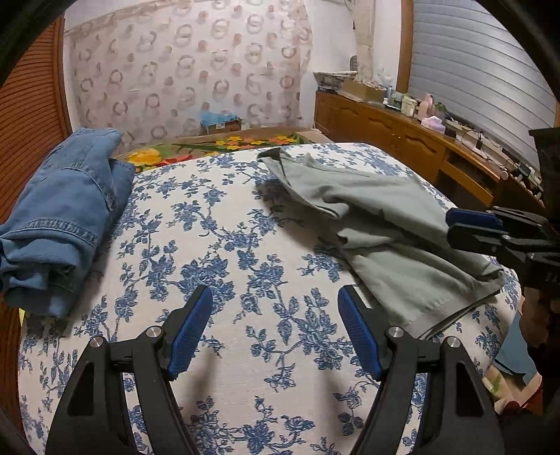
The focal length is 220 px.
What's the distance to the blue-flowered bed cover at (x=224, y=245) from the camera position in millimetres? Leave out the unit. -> 206
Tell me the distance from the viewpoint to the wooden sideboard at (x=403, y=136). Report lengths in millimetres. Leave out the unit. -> 1170
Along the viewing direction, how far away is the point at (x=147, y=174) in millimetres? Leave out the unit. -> 315
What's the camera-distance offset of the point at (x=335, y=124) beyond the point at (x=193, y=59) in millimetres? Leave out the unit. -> 518
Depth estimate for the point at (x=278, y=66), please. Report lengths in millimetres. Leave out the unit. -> 1574
